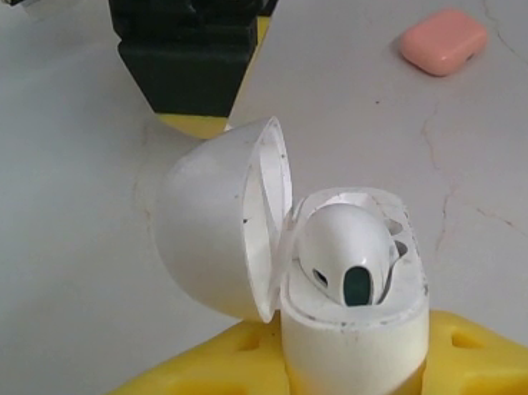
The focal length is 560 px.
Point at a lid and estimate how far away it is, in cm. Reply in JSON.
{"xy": [223, 206], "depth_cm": 7.0}
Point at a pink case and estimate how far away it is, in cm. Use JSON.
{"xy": [440, 45], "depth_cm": 37.3}
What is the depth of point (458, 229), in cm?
29.4
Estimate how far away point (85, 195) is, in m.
0.295
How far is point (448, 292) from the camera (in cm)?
26.9
